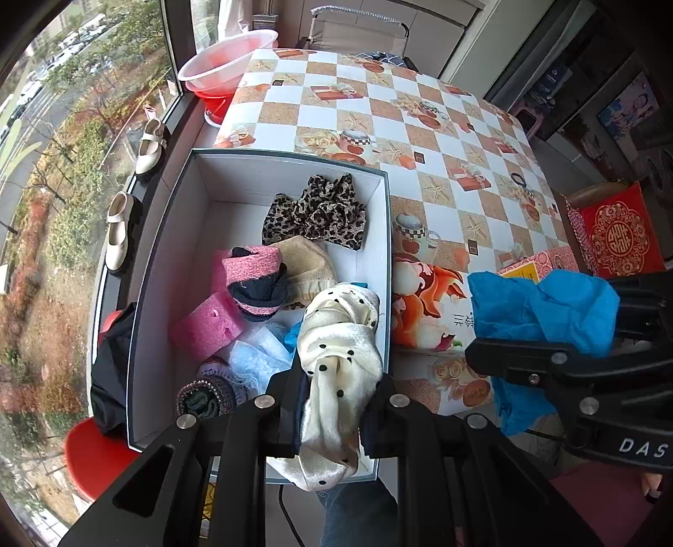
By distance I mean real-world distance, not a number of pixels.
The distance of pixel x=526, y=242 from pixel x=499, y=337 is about 17.2 inches.
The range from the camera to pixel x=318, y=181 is 9.7 inches.
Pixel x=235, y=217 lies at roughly 11.7 inches from the camera.
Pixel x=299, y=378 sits 3.4 inches from the camera.
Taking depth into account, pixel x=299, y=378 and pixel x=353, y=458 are 1.3 inches apart.
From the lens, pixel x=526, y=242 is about 15.4 inches away.
